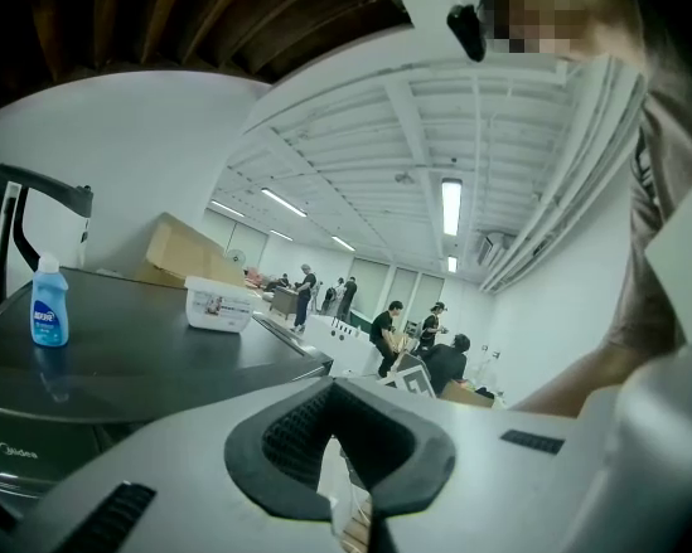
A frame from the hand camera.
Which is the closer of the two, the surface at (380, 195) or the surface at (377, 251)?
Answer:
surface at (380, 195)
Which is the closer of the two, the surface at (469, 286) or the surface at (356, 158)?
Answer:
surface at (356, 158)
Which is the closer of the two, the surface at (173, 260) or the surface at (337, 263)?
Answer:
surface at (173, 260)
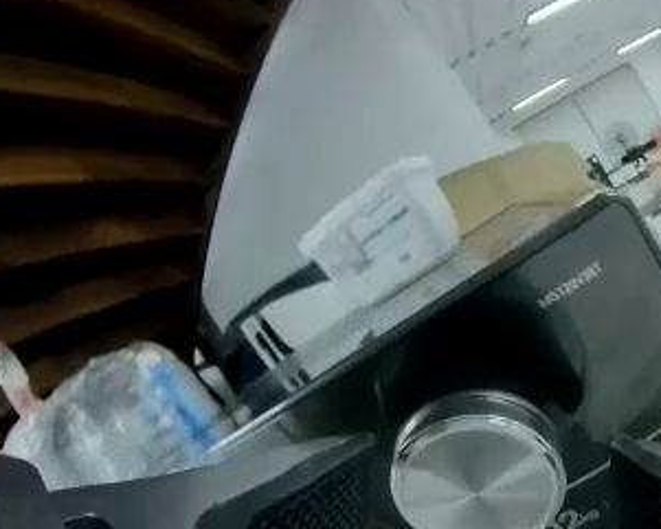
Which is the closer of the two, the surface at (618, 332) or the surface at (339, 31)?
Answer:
surface at (618, 332)
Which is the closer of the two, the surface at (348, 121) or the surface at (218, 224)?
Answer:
surface at (348, 121)
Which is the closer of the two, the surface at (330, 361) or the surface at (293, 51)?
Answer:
surface at (330, 361)
